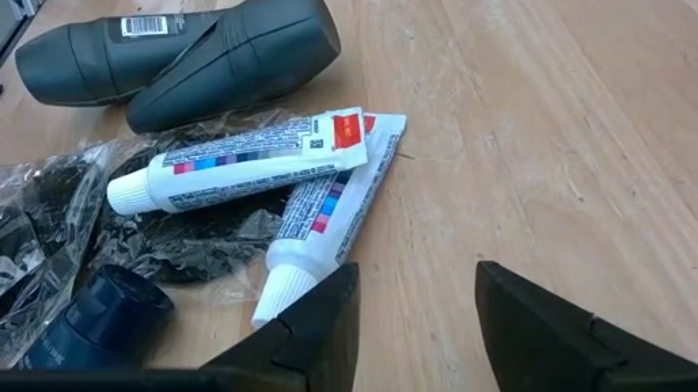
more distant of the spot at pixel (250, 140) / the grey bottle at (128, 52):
grey bottle at (128, 52)
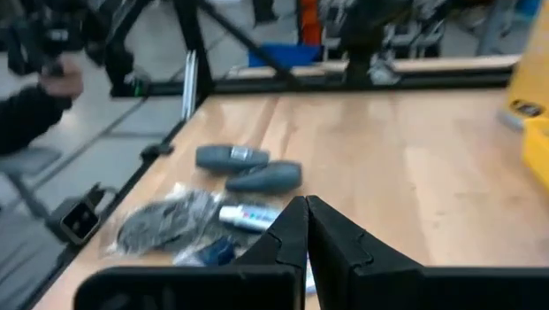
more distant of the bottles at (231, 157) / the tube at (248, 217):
bottles
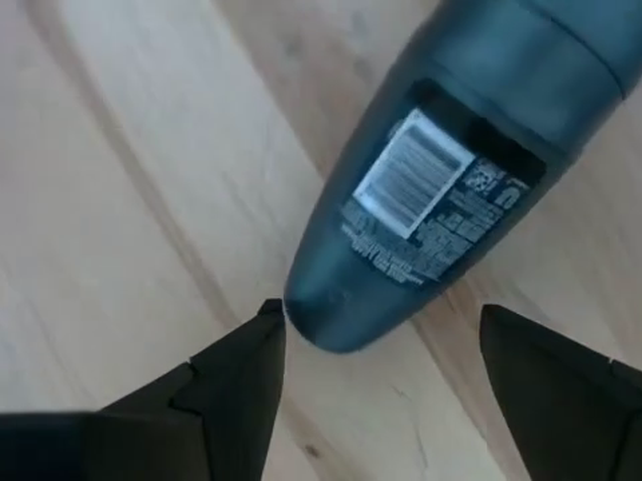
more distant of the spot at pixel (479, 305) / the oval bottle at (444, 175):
spot at pixel (479, 305)
